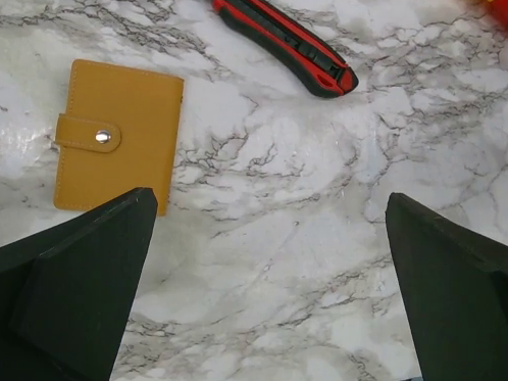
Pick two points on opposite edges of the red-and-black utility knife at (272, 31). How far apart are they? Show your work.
True size ≈ 3.2 cm
Edge pixels: (262, 45), (285, 15)
Size in pixels = √((285 - 262)² + (45 - 15)²) = 38 px
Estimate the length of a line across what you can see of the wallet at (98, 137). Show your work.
True size ≈ 7.9 cm
Edge pixels: (56, 132), (174, 148)
Size in pixels = √((174 - 56)² + (148 - 132)²) = 119 px
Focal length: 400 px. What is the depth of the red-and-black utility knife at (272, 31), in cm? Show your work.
Distance from the camera = focal length · true size / size in pixels = 400 · 3.2 / 38 = 33.7 cm
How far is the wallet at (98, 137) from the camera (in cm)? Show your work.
Distance from the camera = focal length · true size / size in pixels = 400 · 7.9 / 119 = 26.6 cm
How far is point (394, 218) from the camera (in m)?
0.14
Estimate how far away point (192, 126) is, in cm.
31.7
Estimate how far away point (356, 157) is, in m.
0.36
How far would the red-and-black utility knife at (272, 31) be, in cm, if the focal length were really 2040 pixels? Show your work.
Distance from the camera = focal length · true size / size in pixels = 2040 · 3.2 / 38 = 171.8 cm
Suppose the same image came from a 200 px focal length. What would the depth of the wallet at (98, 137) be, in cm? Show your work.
Distance from the camera = focal length · true size / size in pixels = 200 · 7.9 / 119 = 13.3 cm
